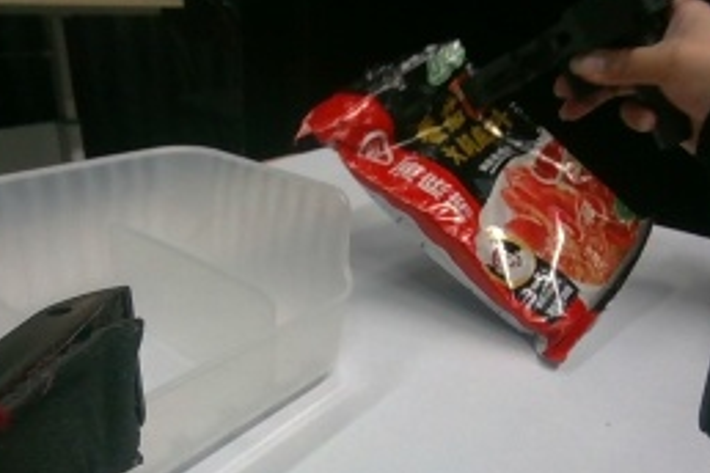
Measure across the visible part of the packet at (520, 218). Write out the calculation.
Physical size ≈ 21.5 cm
Edges: (363, 77), (609, 298)
Apparent size = √((609 − 363)² + (298 − 77)²) = 331 px
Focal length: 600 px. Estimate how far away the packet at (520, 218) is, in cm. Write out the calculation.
Distance from the camera = focal length × physical size / apparent size = 600 × 21.5 / 331 = 39.0 cm
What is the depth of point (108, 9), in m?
1.249
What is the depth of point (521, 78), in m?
0.399
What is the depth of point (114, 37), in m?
2.116
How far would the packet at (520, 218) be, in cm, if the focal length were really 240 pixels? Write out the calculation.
Distance from the camera = focal length × physical size / apparent size = 240 × 21.5 / 331 = 15.6 cm
